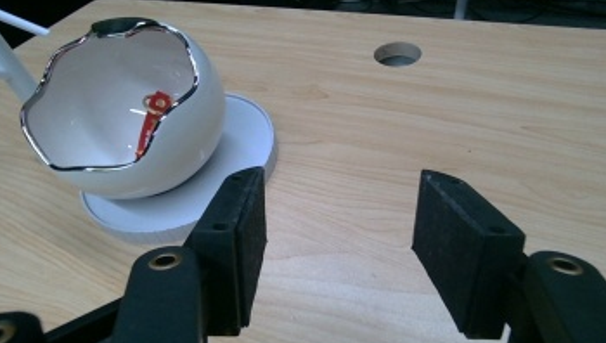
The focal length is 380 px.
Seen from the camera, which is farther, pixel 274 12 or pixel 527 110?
pixel 274 12

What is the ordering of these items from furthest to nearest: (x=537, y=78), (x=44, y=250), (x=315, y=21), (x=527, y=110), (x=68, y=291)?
(x=315, y=21) > (x=537, y=78) > (x=527, y=110) > (x=44, y=250) > (x=68, y=291)

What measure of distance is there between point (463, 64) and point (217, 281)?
0.37m

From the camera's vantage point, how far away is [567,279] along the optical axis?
63mm

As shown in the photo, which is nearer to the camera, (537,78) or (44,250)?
(44,250)

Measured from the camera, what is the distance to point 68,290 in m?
0.26

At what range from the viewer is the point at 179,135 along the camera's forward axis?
0.797ft

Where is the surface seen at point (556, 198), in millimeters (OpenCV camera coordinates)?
(176, 19, 255)

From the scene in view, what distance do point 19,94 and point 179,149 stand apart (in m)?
0.20

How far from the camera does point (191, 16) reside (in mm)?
550

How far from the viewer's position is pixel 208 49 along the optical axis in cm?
47.6

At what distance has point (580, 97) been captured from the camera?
1.047ft

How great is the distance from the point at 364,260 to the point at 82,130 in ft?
0.79

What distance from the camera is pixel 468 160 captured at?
0.29 metres

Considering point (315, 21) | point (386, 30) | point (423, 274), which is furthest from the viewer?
point (315, 21)

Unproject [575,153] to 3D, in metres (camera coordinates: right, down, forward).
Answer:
(0.207, -0.014, 0.279)

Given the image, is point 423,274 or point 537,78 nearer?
point 423,274

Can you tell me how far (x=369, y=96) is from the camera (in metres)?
0.36

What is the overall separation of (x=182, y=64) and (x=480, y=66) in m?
0.28

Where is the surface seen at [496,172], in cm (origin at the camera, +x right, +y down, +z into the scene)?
(14.5, 0.1, 27.8)

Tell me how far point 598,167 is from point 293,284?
0.772ft

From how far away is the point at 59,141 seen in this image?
10.92 inches

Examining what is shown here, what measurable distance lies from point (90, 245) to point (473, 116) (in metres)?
0.33
